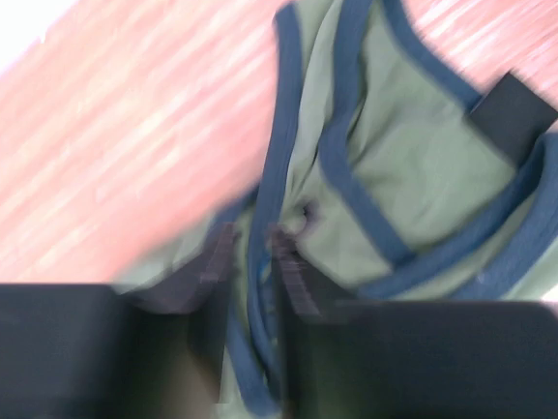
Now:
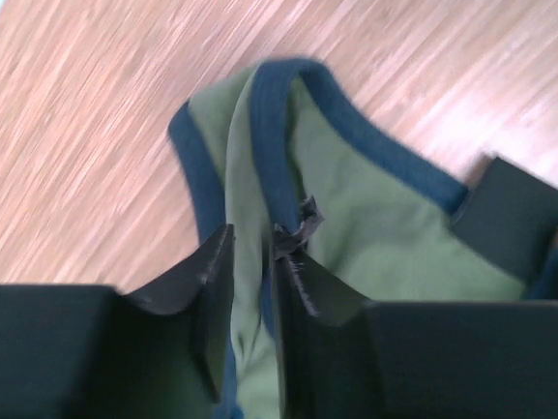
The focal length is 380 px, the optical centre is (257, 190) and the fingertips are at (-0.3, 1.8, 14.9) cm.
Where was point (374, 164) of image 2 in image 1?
[419, 71]
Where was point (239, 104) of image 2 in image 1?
[332, 8]
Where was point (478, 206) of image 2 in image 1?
[489, 106]
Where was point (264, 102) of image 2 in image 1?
[351, 9]
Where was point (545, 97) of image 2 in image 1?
[550, 39]
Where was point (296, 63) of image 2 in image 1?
out of view
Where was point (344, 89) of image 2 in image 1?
[408, 17]
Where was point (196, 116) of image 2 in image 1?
[298, 12]
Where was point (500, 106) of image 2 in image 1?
[516, 43]
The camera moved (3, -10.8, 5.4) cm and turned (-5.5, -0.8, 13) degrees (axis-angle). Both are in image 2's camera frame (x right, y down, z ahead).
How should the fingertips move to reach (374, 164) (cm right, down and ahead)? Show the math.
In image 1: (419, 71)
Lens distortion: small
With the camera's turn undone = (419, 71) rotated by (5.5, 0.8, -13) degrees = (395, -7)
Disparity in y = -7 - 164 = -171 px
Pixels from centre = -7 - 190 = -197 px
Depth = (focal length * move down - pixels from centre * move ahead) / disparity = (380 * (-10.8) - (-197) * 5.4) / (-171) = (-4104 - (-1063.8)) / (-171) = -3040.2 / (-171) = 17.8 cm
Right of the camera = (x - centre x) * depth / focal length = (374 - 257) * 17.8 / 380 = 5.5 cm
Down from the camera = (y - centre y) * depth / focal length = (164 - 190) * 17.8 / 380 = -1.2 cm
From the fingertips = (right, down, depth) - fingertips = (5.5, -1.2, 17.8) - (-0.3, 1.8, 14.9) = (5.8, -3.0, 2.9) cm
Is that point where the fingertips would close? no
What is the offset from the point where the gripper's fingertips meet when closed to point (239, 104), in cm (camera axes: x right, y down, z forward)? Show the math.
In image 1: (332, 8)
Lens distortion: small
With the camera's turn undone = (332, 8) rotated by (5.5, 0.8, -13) degrees = (292, -53)
Disparity in y = -53 - 104 = -157 px
Pixels from centre = -53 - 190 = -243 px
Depth = (focal length * move down - pixels from centre * move ahead) / disparity = (380 * (-10.8) - (-243) * 5.4) / (-157) = (-4104 - (-1312.2)) / (-157) = -2791.8 / (-157) = 17.8 cm
Right of the camera = (x - centre x) * depth / focal length = (239 - 257) * 17.8 / 380 = -0.8 cm
Down from the camera = (y - centre y) * depth / focal length = (104 - 190) * 17.8 / 380 = -4.0 cm
From the fingertips = (right, down, depth) - fingertips = (-0.8, -4.0, 17.8) - (-0.3, 1.8, 14.9) = (-0.5, -5.8, 2.9) cm
Is that point where the fingertips would close? no
